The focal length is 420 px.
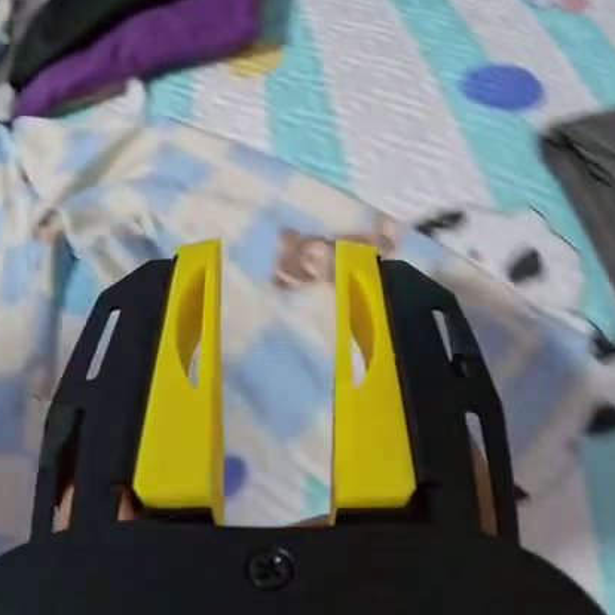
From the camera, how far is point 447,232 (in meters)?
0.28

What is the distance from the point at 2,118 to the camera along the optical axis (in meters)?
0.40

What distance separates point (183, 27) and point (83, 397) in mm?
406

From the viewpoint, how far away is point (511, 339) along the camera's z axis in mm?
240

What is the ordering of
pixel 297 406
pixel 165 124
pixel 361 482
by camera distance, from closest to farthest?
pixel 361 482 < pixel 297 406 < pixel 165 124

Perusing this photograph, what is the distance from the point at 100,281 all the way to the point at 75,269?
0.116ft

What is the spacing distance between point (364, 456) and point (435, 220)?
0.788ft

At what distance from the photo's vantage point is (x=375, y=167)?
30.5 centimetres

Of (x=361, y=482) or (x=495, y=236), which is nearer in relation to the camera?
(x=361, y=482)

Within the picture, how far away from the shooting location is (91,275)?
1.042ft

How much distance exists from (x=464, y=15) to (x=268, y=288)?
0.34m

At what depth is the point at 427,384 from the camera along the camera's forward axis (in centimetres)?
8.0

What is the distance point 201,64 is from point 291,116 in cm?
14.4

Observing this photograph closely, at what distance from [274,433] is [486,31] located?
0.40 m

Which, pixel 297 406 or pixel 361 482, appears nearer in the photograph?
pixel 361 482

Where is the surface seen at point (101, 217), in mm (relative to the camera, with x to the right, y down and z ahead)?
(-181, -75, 334)

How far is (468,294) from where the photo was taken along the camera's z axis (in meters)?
0.26

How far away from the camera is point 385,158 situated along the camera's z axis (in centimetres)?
30.5

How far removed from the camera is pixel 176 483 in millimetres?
63

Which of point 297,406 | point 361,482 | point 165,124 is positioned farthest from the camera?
point 165,124

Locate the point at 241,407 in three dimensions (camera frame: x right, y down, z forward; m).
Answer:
(-0.041, 0.064, 0.260)

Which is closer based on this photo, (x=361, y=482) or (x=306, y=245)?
(x=361, y=482)

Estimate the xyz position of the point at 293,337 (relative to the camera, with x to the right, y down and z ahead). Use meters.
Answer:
(-0.009, 0.020, 0.271)
